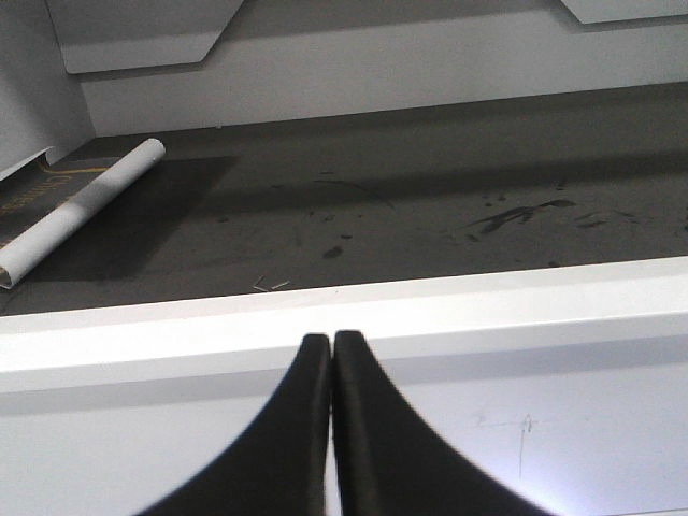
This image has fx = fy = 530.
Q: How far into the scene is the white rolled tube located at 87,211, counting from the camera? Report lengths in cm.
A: It's about 61.8cm away.
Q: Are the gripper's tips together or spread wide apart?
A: The tips are close together, with only a narrow gap between them.
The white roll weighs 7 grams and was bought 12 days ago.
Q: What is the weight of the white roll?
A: 7 grams
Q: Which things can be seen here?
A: There is a white roll, a dark scuffed surface, a white front edge, pale panels and a dark gripper.
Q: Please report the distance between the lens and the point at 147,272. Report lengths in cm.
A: Depth: 50.6cm.
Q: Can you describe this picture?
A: A close view of a pale, white-edged compartment with a dark, marked surface inside, a white roll at the left, and dark pointed gripper tips at the bottom.
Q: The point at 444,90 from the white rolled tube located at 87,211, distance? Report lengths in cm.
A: I get 71.8cm.
